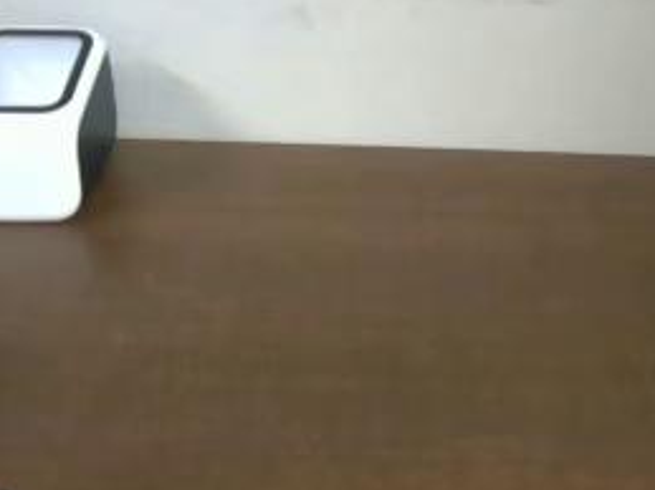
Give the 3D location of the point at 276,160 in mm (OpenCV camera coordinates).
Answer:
(-35, -63, 617)

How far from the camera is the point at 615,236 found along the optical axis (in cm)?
50.4

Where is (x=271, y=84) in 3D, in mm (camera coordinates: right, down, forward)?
(-39, -119, 621)

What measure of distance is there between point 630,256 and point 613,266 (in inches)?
0.78

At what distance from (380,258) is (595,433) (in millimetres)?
177

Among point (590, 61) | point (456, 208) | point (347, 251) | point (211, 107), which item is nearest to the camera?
point (347, 251)

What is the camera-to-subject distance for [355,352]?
40.8cm

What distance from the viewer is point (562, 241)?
1.639 ft

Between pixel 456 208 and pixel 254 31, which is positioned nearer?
pixel 456 208

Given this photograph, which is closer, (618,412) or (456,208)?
(618,412)

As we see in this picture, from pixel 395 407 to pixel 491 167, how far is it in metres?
0.276

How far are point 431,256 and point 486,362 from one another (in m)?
0.105

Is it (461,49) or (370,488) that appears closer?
(370,488)

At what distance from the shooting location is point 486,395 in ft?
1.235

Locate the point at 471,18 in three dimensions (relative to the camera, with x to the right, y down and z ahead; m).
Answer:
(0.104, -0.161, 0.576)

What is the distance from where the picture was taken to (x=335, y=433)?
0.359 metres

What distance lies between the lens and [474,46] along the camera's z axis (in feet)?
1.924

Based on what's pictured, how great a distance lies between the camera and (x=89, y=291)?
0.466 m

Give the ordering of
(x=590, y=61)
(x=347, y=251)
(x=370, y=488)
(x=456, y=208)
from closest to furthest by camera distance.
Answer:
(x=370, y=488)
(x=347, y=251)
(x=456, y=208)
(x=590, y=61)

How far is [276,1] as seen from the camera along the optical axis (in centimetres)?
58.8

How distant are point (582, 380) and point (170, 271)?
23.8cm

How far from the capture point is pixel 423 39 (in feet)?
1.929
